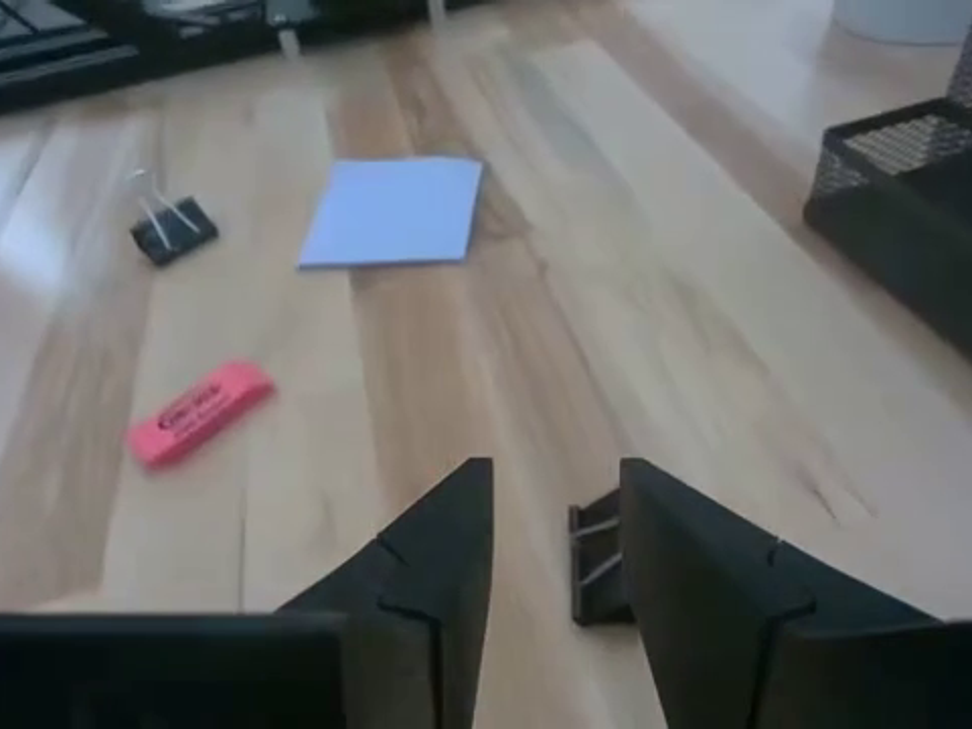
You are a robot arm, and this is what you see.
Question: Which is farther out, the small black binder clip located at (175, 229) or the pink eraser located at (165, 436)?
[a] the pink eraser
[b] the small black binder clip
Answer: [b] the small black binder clip

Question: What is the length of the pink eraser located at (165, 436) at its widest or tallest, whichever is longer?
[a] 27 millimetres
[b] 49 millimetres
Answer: [b] 49 millimetres

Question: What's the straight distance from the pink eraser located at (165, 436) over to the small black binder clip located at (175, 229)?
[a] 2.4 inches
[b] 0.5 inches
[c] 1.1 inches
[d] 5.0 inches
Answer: [d] 5.0 inches

